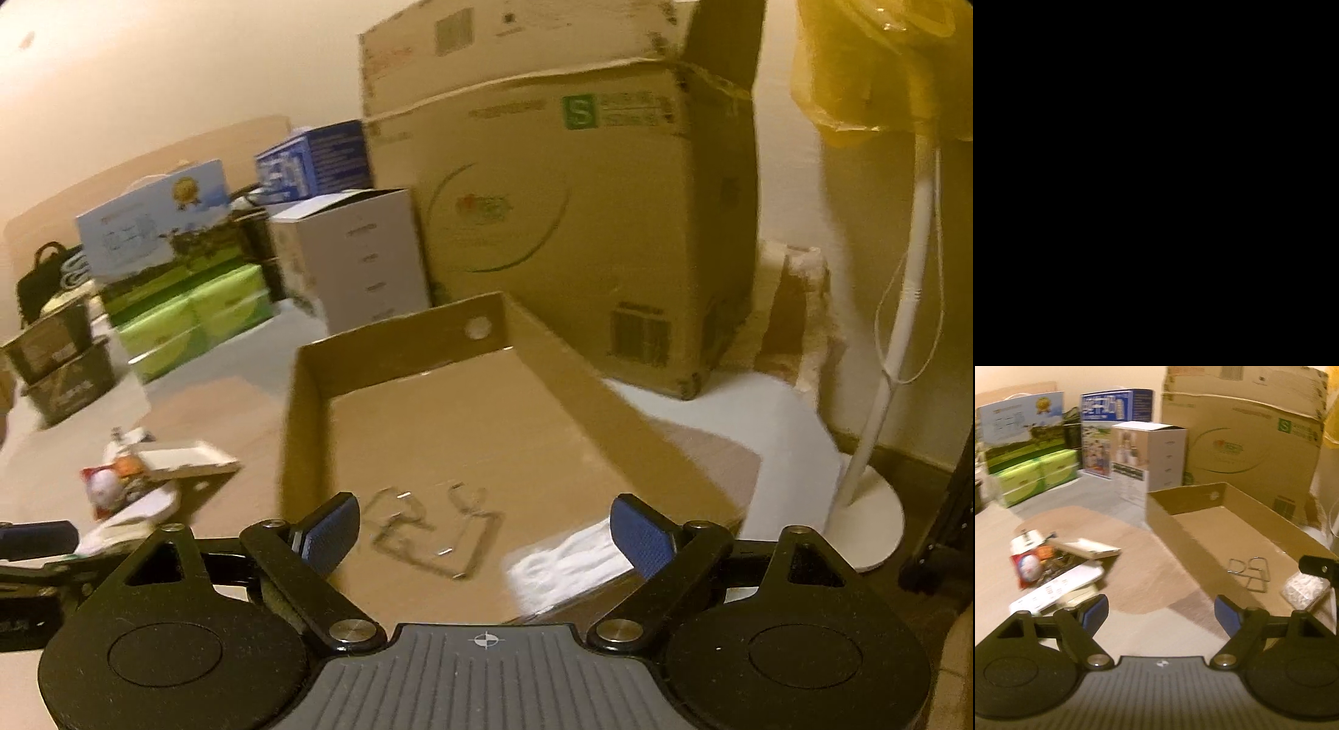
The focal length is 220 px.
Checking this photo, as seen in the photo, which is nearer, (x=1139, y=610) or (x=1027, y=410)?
(x=1139, y=610)

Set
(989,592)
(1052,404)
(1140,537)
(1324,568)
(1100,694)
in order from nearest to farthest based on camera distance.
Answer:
(1100,694), (1324,568), (989,592), (1140,537), (1052,404)

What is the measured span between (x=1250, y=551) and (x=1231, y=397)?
0.335m

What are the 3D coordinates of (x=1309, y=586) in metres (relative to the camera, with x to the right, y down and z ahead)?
(0.236, 0.062, 0.271)

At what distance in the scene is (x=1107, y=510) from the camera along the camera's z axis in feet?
1.560

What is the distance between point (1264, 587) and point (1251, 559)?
0.218 ft

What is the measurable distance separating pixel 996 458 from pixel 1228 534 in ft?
2.050

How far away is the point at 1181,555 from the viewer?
33.5cm

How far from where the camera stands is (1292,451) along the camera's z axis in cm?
35.4

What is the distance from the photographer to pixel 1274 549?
1.263 feet

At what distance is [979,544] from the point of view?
353 millimetres

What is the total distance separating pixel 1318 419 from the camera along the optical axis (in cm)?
28.3

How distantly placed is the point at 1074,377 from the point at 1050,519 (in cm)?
159.8

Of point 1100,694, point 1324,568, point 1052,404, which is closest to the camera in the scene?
point 1100,694

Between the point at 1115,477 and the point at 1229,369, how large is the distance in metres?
0.385

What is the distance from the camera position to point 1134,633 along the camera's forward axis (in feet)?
0.802

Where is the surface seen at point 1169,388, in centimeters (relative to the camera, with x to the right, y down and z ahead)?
(2.9, -40.1, 43.7)

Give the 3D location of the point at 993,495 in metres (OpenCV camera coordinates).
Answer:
(-0.504, -0.158, 0.506)

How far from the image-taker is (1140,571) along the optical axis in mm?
330

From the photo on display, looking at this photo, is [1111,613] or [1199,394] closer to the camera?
[1111,613]

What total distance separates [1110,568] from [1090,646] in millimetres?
268

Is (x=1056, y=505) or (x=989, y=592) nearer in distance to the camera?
(x=989, y=592)

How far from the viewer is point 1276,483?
16.22 inches
